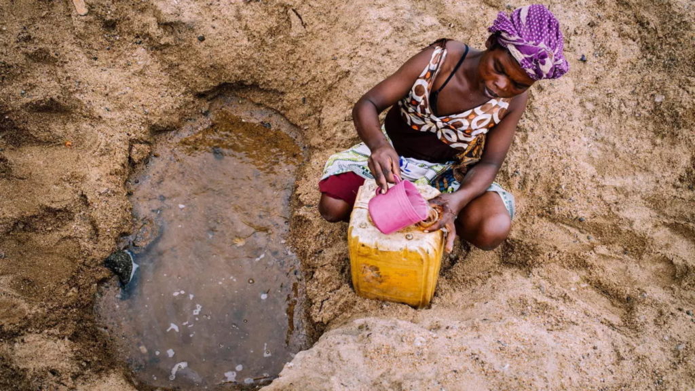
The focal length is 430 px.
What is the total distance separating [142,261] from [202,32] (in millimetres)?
1424

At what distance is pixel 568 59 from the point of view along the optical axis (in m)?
2.47

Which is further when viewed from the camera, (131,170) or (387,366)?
(131,170)

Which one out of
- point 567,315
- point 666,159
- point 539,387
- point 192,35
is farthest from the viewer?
point 192,35

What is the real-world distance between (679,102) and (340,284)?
1.98 meters

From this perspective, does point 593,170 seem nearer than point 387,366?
No

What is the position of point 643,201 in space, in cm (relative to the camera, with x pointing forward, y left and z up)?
(212, -147, -3)

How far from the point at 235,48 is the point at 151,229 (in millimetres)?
1213

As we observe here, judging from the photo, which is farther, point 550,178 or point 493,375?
point 550,178

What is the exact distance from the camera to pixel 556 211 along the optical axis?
2.17 meters

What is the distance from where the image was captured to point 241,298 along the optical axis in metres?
2.04

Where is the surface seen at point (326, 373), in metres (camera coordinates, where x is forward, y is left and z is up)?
(1.51, 0.07, -0.63)

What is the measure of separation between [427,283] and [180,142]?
1.71m

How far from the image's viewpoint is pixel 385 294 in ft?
6.06

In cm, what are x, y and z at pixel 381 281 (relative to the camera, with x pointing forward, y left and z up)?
(176, -14, -35)

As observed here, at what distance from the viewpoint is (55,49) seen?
8.06ft

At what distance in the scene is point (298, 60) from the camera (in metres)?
2.69

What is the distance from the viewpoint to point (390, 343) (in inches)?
62.0

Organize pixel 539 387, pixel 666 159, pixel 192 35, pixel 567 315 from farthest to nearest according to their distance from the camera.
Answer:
pixel 192 35
pixel 666 159
pixel 567 315
pixel 539 387

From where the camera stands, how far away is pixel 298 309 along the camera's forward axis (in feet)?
6.68

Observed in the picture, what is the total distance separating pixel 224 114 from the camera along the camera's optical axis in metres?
2.71

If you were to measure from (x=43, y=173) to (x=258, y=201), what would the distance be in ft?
3.49

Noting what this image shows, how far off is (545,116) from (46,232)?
103 inches
